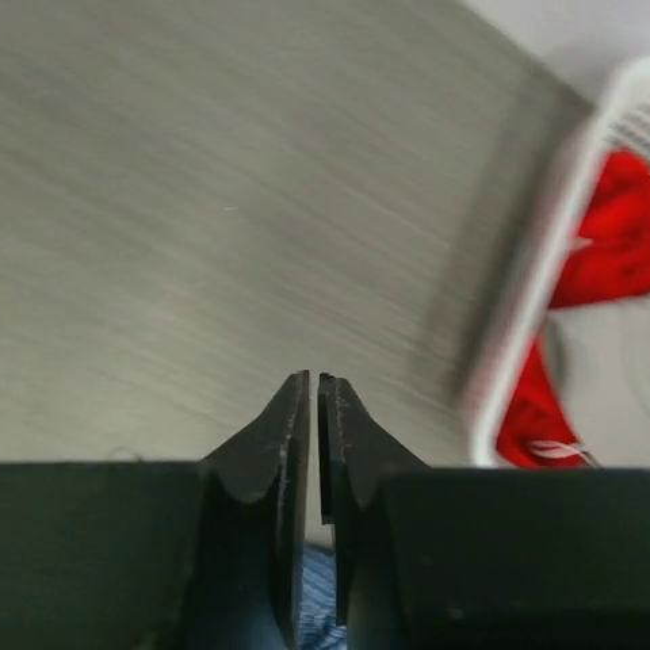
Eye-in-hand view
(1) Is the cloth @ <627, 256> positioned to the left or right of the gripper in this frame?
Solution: Right.
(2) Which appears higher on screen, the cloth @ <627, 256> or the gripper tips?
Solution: The cloth @ <627, 256>.
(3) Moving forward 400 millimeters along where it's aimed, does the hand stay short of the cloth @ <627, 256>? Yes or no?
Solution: No.
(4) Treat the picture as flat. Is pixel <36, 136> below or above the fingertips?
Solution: Above.
